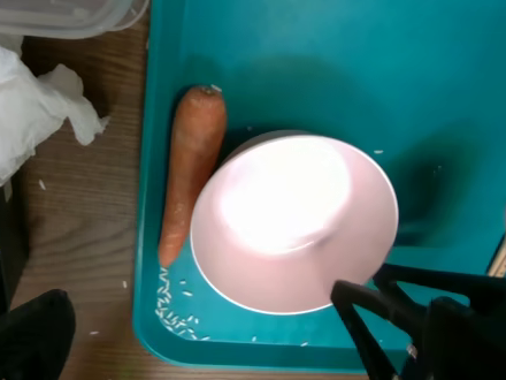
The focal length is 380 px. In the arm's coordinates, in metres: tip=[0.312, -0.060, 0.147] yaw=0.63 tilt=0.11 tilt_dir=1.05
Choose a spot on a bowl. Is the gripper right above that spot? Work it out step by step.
Bowl: pixel (293, 219)
Where the gripper would land: (225, 142)
Offset right in the image ~ 0.046 m
Offset up in the image ~ -0.059 m
Image right, in the arm's axes = (cos(yaw), sin(yaw)) = (cos(0.63), sin(0.63)) = (0.808, 0.589)
Image up, in the arm's axes = (-sin(yaw), cos(yaw)) = (-0.589, 0.808)
Move = offset right * image right + offset up * image up = 0.046 * (0.808, 0.589) + (-0.059) * (-0.589, 0.808) = (0.072, -0.021) m
Target = tip + move = (0.312, -0.060) + (0.072, -0.021) = (0.384, -0.081) m
Length of the move = sqrt(0.072**2 + (-0.021)**2) = 0.075 m
Lined up (within 0.02 m)? 0.075 >= 0.02, so no
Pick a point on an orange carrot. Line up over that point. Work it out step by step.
Orange carrot: pixel (199, 123)
Where the gripper would land: (225, 142)
Offset right in the image ~ -0.014 m
Offset up in the image ~ 0.014 m
Image right, in the arm's axes = (cos(yaw), sin(yaw)) = (cos(0.63), sin(0.63)) = (0.808, 0.589)
Image up, in the arm's axes = (-sin(yaw), cos(yaw)) = (-0.589, 0.808)
Move = offset right * image right + offset up * image up = -0.014 * (0.808, 0.589) + 0.014 * (-0.589, 0.808) = (-0.020, 0.003) m
Target = tip + move = (0.312, -0.060) + (-0.020, 0.003) = (0.292, -0.057) m
Length of the move = sqrt((-0.020)**2 + 0.003**2) = 0.02022 m
Lined up before moving (within 0.02 m)? 0.02022 >= 0.02, so no
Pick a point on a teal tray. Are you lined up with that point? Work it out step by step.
Teal tray: pixel (419, 63)
Where the gripper would land: (225, 142)
Offset right in the image ~ 0.117 m
Offset up in the image ~ 0.043 m
Image right, in the arm's axes = (cos(yaw), sin(yaw)) = (cos(0.63), sin(0.63)) = (0.808, 0.589)
Image up, in the arm's axes = (-sin(yaw), cos(yaw)) = (-0.589, 0.808)
Move = offset right * image right + offset up * image up = 0.117 * (0.808, 0.589) + 0.043 * (-0.589, 0.808) = (0.069, 0.104) m
Target = tip + move = (0.312, -0.060) + (0.069, 0.104) = (0.381, 0.044) m
Length of the move = sqrt(0.069**2 + 0.104**2) = 0.125 m
Lined up (within 0.02 m)? 0.125 >= 0.02, so no
